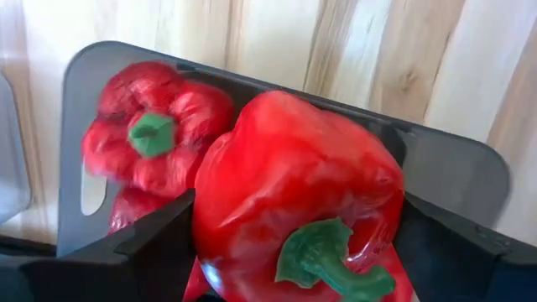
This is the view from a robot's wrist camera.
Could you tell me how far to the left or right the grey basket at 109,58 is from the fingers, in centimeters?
It's 12.5 centimeters to the left.
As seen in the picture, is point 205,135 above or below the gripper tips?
Point 205,135 appears above the gripper tips in the picture.
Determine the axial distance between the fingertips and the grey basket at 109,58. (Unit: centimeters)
Around 10.6 centimeters forward.
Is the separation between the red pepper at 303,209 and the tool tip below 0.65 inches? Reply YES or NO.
NO.
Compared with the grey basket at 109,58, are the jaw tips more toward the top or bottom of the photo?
The jaw tips are nearer the bottom of the photo than the grey basket at 109,58.
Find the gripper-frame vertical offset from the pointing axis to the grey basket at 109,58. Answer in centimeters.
You'd move 5.4 centimeters up.
